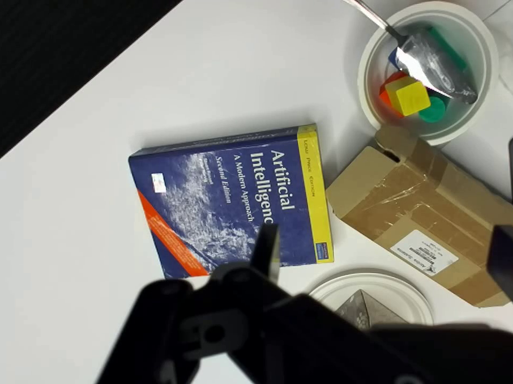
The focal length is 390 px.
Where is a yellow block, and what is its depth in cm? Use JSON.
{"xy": [409, 96], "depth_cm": 40.2}
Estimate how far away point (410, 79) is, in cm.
43.3
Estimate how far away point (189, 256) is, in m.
0.539
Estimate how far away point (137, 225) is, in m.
0.587
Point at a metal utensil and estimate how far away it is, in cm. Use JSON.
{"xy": [423, 59], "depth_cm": 43.2}
